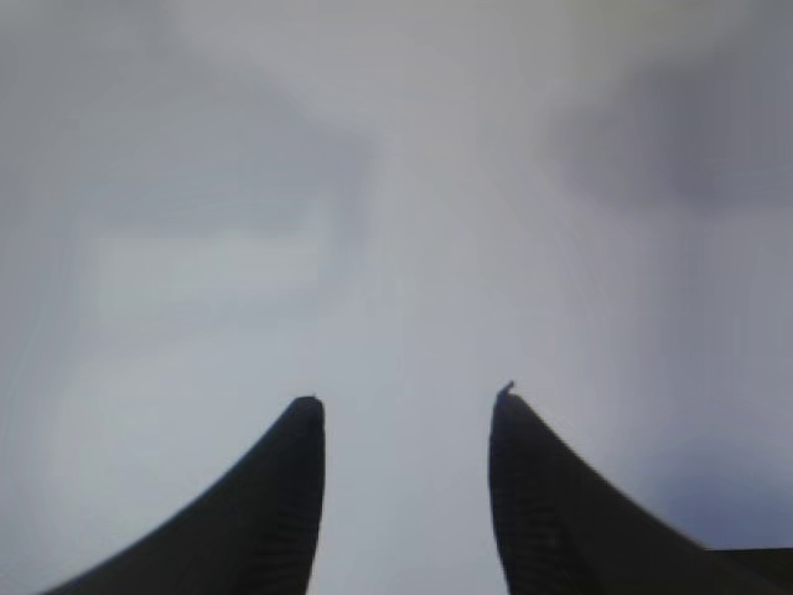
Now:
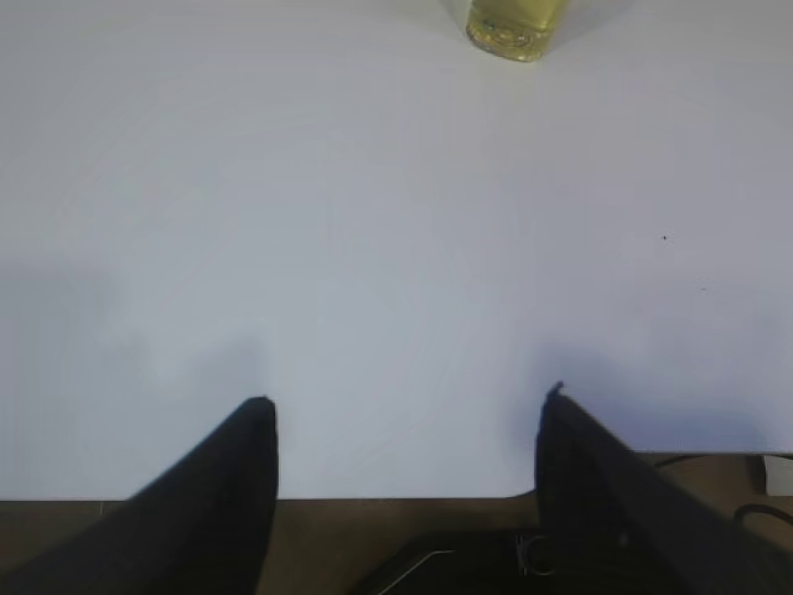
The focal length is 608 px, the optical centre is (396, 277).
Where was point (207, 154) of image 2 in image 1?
[185, 187]
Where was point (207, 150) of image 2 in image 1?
[184, 182]
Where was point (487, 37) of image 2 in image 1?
out of view
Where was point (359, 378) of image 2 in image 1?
[405, 477]
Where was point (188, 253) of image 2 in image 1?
[183, 332]
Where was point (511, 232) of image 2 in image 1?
[604, 277]
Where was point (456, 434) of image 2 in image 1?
hidden
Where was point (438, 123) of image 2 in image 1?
[507, 110]
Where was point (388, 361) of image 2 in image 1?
[439, 455]
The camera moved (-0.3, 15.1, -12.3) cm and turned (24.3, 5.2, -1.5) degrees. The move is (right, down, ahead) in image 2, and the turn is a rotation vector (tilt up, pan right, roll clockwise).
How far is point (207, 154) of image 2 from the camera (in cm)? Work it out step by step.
Same point in image 1: (185, 187)
Lens distortion: small
Without the rotation = (185, 187) rotated by (-24.3, -5.2, 1.5) degrees = (113, 445)
Shift in y = 445 - 154 = 291 px
Pixels from centre = 445 - 277 = 168 px
Depth = (focal length * move down - pixels from centre * move ahead) / shift = (608 * 15.1 - 168 * (-12.3)) / 291 = (9180.8 - (-2066.4)) / 291 = 11247.2 / 291 = 38.7 cm
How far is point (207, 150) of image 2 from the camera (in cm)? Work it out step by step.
Same point in image 1: (184, 182)
Lens distortion: small
Without the rotation = (184, 182) rotated by (-24.3, -5.2, 1.5) degrees = (113, 439)
Shift in y = 439 - 150 = 289 px
Pixels from centre = 439 - 277 = 162 px
Depth = (focal length * move down - pixels from centre * move ahead) / shift = (608 * 15.1 - 162 * (-12.3)) / 289 = (9180.8 - (-1992.6)) / 289 = 11173.4 / 289 = 38.7 cm
